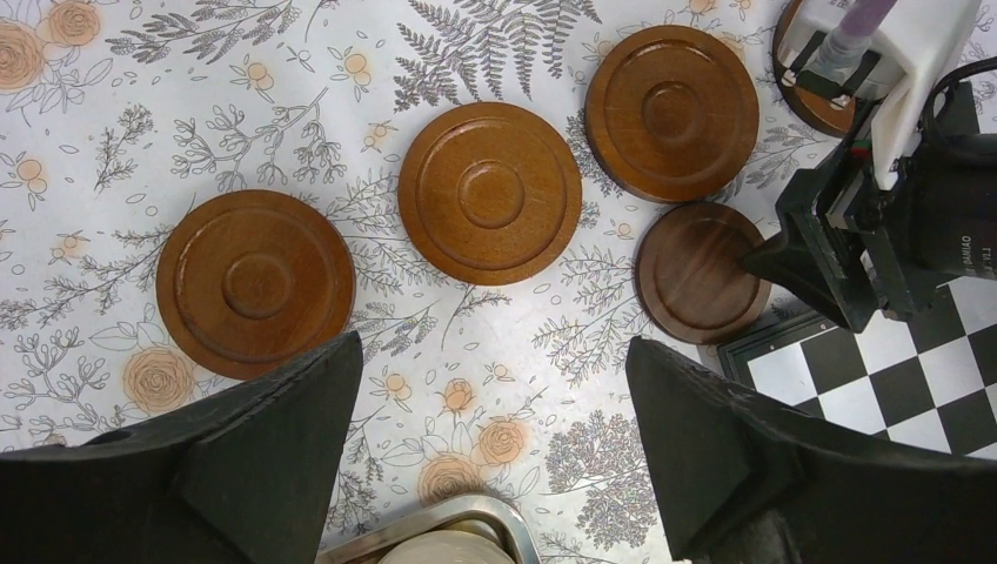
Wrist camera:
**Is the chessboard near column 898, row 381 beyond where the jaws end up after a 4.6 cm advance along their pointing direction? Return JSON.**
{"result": true}

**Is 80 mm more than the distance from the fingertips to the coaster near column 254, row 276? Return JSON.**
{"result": false}

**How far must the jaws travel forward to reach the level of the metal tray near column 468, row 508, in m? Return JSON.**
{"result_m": 0.010}

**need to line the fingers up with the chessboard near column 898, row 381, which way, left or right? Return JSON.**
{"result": "right"}

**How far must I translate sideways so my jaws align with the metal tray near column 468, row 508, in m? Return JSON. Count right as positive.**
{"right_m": -0.017}

